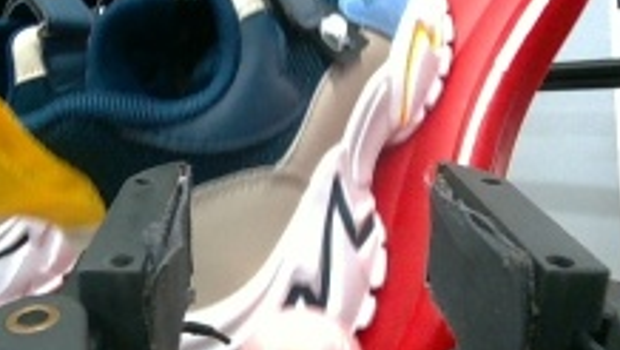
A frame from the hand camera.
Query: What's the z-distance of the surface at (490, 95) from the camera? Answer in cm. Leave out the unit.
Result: 21.0
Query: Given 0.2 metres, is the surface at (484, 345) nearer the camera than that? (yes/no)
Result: Yes.
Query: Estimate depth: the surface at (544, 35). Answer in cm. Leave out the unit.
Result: 22.5
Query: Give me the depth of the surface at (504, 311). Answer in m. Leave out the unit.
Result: 0.077
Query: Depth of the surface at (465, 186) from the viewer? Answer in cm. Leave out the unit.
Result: 9.5
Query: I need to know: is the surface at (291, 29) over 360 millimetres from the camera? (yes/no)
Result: No.
